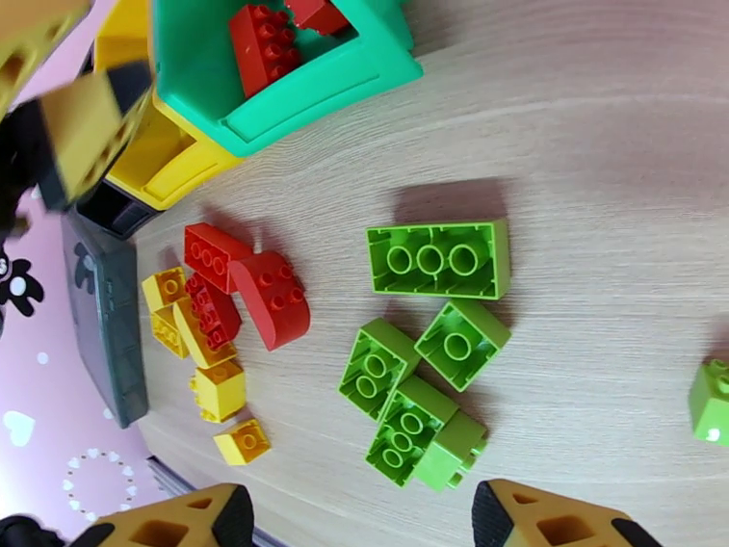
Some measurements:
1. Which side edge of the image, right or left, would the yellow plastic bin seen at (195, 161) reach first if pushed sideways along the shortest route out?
left
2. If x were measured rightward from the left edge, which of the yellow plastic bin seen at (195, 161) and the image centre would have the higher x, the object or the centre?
the centre
